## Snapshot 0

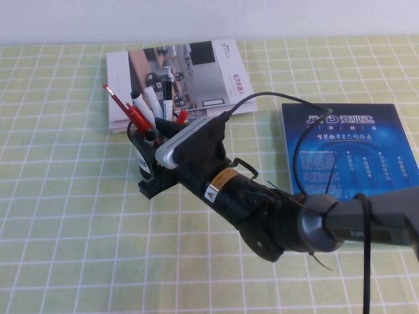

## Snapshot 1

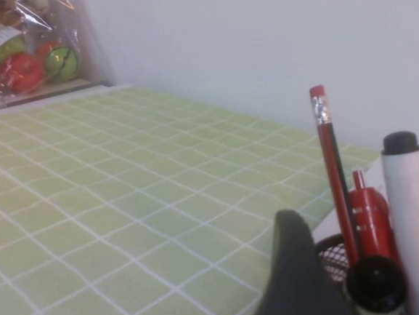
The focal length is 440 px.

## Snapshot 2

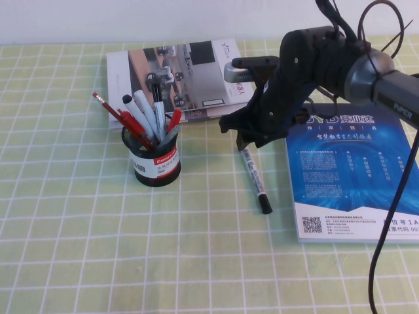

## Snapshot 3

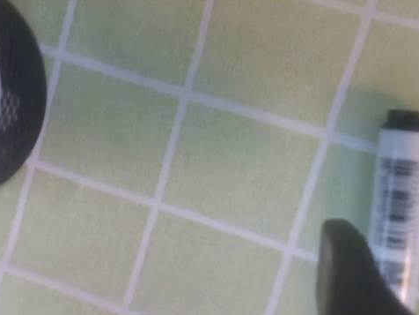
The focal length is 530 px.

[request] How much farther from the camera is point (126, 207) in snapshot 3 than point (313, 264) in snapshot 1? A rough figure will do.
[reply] 11 centimeters
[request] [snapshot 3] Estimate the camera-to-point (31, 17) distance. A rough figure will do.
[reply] 19 centimeters
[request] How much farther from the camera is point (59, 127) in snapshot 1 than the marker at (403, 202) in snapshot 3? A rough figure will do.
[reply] 45 centimeters
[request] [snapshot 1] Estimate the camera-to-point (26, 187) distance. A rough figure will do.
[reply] 45 centimeters
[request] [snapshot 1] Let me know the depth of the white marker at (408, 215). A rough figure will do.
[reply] 18 centimeters
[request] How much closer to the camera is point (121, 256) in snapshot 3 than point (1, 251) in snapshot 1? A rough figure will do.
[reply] 16 centimeters
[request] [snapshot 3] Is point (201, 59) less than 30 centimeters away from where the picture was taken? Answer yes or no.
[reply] yes
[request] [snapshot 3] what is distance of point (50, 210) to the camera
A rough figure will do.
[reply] 20 centimeters
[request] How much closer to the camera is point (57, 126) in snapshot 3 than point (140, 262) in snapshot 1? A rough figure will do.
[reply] 14 centimeters
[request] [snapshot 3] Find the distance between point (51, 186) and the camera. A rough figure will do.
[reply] 20 centimeters
